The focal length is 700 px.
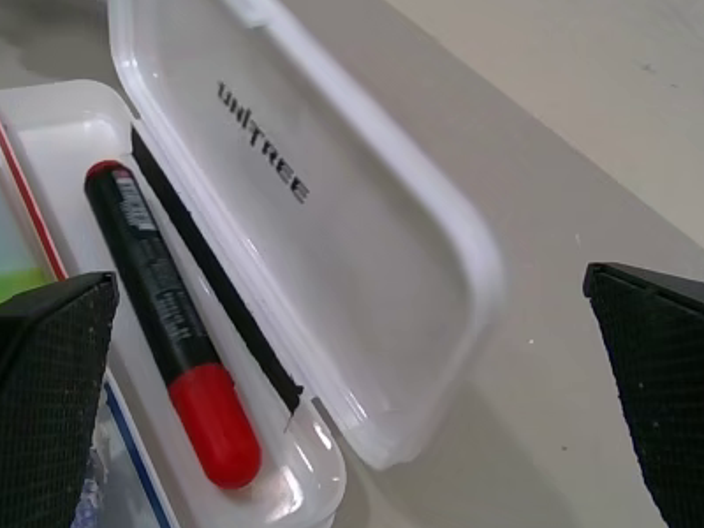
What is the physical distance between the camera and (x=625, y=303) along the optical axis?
0.311 feet

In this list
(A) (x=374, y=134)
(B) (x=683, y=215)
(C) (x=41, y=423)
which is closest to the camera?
(C) (x=41, y=423)

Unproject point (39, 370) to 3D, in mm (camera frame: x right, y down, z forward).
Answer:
(-33, 11, 72)

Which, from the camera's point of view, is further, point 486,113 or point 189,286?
point 486,113

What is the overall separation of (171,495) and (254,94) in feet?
0.392

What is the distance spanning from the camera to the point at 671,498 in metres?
0.085

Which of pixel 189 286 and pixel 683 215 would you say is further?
pixel 683 215

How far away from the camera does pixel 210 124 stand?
24.3cm

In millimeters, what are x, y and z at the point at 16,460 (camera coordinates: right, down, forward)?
(-33, 19, 66)

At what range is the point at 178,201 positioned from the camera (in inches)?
10.24

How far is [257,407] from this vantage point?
22.3 cm

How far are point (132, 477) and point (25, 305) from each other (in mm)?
135

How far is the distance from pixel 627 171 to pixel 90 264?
28.9 cm

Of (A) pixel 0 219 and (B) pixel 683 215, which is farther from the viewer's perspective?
(B) pixel 683 215

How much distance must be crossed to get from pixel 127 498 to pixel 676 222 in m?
0.299

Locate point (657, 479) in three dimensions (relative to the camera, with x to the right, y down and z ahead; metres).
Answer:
(0.037, 0.026, 0.088)

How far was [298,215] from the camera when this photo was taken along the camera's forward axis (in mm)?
210

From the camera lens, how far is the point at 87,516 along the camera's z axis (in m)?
0.185

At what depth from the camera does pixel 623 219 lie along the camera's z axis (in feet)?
1.164

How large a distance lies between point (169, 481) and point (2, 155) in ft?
0.501

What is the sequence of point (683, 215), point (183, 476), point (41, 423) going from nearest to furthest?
point (41, 423)
point (183, 476)
point (683, 215)

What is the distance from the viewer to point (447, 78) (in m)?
0.413

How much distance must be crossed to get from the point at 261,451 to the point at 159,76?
0.150 m
